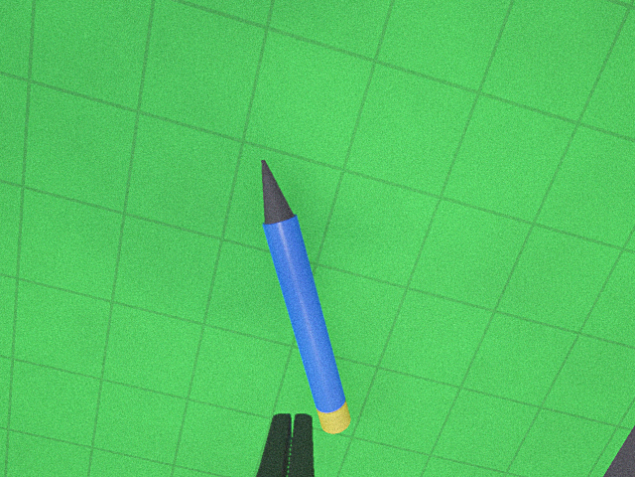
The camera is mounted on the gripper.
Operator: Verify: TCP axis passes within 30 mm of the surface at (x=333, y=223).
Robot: Nope.
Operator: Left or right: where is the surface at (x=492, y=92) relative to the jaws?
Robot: right
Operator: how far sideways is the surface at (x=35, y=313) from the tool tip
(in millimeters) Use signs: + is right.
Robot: -135
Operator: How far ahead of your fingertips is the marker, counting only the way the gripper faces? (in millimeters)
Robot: 54
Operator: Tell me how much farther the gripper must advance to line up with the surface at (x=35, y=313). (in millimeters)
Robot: 67
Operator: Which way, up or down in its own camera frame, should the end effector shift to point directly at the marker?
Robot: up
